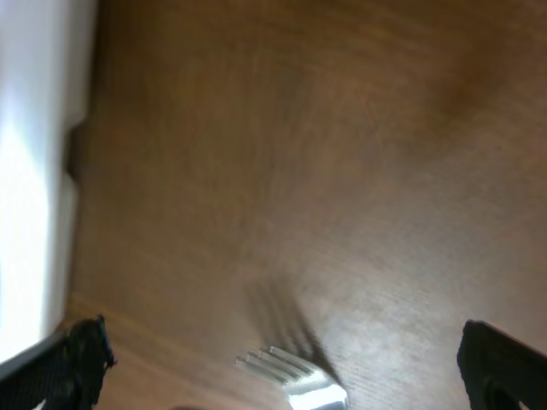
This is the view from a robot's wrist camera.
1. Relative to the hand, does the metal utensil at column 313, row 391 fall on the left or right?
Right
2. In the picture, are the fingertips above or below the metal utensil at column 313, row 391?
Above
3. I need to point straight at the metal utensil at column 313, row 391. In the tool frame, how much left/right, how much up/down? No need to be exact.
2 centimeters to the right, then 8 centimeters down
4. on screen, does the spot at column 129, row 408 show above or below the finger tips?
Below
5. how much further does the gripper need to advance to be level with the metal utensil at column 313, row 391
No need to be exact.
5 centimeters
